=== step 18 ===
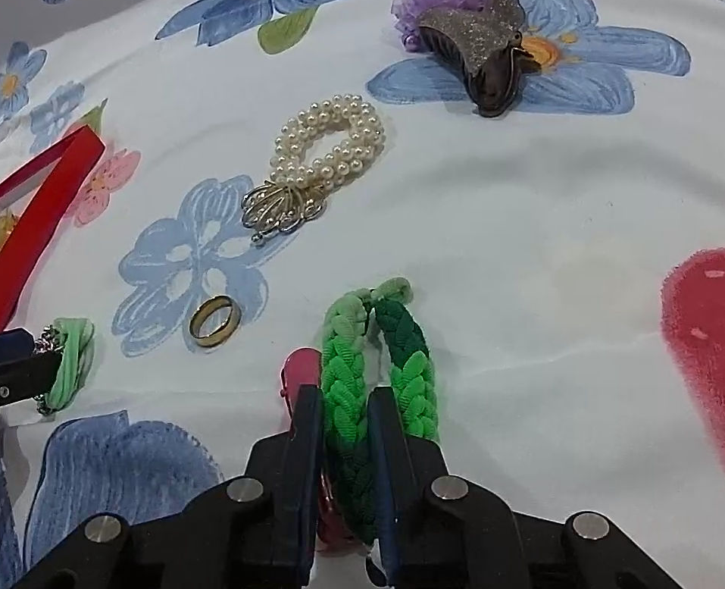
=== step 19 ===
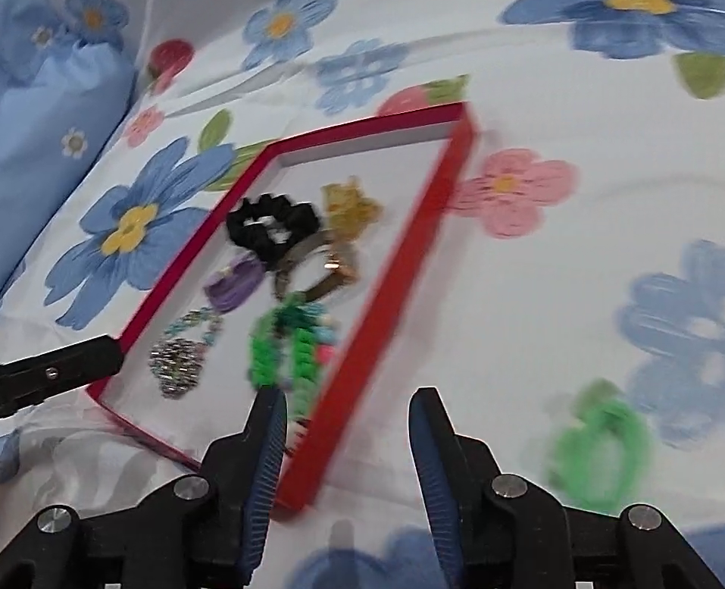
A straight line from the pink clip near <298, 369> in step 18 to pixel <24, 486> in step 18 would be 12.9 centimeters long.
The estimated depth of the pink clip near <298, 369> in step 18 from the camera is 13.8 centimeters.
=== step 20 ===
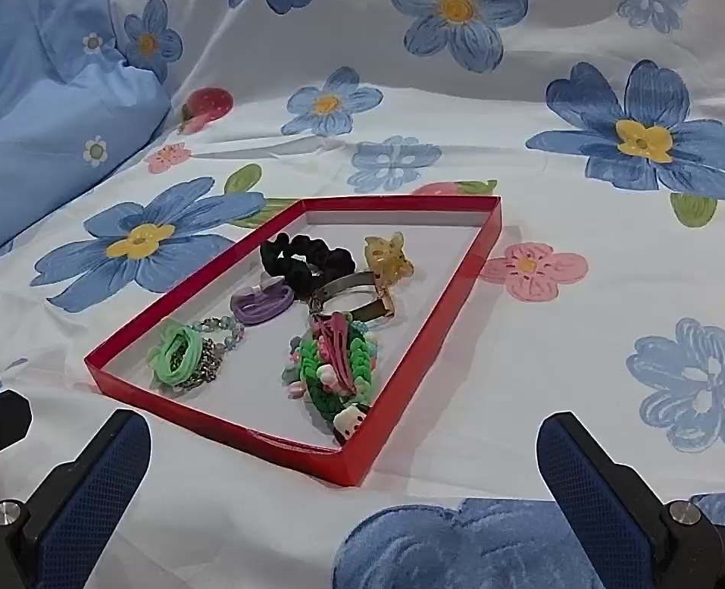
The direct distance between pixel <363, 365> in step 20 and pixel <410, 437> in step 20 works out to 5.1 centimeters.
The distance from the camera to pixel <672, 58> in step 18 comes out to 18.5 centimeters.
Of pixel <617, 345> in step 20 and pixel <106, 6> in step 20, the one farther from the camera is pixel <106, 6> in step 20.
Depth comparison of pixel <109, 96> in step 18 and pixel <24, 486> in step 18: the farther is pixel <109, 96> in step 18.
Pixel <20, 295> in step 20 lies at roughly 40.6 centimeters from the camera.
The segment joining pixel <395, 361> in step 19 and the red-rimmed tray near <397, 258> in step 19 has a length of 5.3 centimeters.
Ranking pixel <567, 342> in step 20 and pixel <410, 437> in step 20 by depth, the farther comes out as pixel <567, 342> in step 20.
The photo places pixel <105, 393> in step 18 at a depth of 17.8 centimeters.
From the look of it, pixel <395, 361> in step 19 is 23.0 centimeters from the camera.
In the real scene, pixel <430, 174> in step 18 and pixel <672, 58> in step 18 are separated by 15.7 centimeters, point to point.
